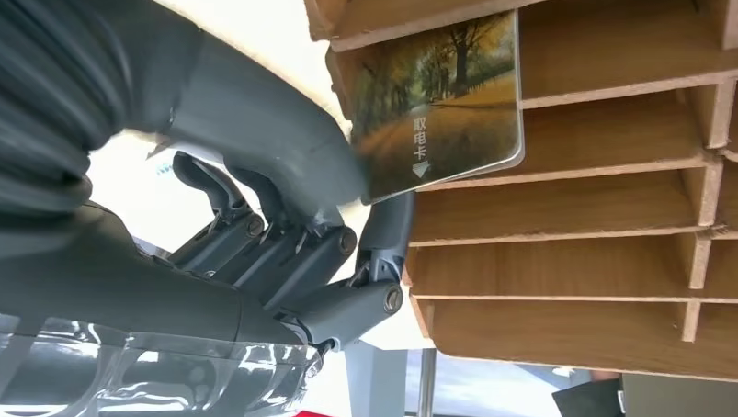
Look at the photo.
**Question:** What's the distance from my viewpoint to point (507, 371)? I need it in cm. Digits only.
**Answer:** 392.1

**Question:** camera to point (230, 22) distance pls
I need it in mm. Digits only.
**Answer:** 218

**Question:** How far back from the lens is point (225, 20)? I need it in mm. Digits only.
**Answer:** 217

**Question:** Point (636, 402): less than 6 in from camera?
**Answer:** no

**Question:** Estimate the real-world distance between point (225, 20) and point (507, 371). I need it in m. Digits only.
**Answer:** 4.346

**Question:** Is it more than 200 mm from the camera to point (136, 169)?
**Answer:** yes

